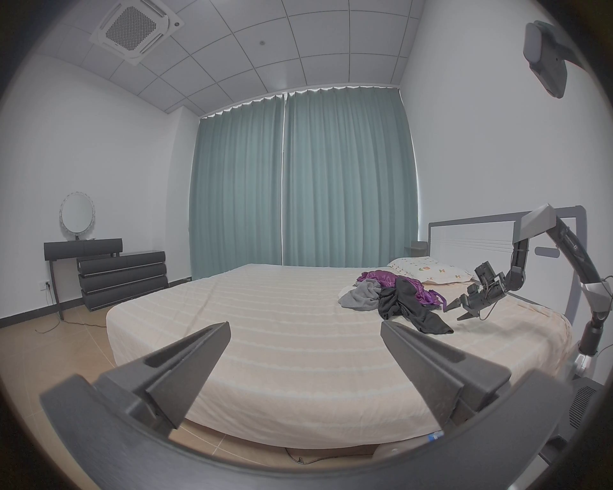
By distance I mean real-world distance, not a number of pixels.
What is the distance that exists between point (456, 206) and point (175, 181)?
11.157 feet

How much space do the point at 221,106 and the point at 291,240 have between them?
2.575 meters

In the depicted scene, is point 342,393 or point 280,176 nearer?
point 342,393

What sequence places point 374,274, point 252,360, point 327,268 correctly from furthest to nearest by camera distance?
point 327,268, point 374,274, point 252,360

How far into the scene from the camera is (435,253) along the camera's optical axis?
1.346 meters

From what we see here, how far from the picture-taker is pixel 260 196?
6.858 feet

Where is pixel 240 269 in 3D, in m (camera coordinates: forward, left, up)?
(1.540, 0.641, -0.233)

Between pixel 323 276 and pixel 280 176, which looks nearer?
pixel 323 276

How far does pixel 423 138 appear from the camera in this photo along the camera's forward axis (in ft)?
4.598

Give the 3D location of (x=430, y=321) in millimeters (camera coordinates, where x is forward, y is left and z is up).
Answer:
(500, -469, -288)

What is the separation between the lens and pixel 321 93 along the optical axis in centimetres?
185.3

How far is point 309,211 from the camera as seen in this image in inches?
78.33

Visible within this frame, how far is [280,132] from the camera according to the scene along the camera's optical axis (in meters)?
1.992

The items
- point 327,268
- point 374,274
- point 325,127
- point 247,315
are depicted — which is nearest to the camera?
point 247,315

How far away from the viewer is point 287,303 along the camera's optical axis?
2.503 ft

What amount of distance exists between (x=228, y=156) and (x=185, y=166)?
30.52 inches

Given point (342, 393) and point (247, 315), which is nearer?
point (342, 393)

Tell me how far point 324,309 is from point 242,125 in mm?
2738

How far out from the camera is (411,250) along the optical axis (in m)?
1.786

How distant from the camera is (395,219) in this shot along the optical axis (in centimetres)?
184.6

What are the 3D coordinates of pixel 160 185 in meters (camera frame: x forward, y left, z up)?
(1.835, 2.113, 0.871)

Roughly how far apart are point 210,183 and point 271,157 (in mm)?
1052

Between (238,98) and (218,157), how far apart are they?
103.2cm
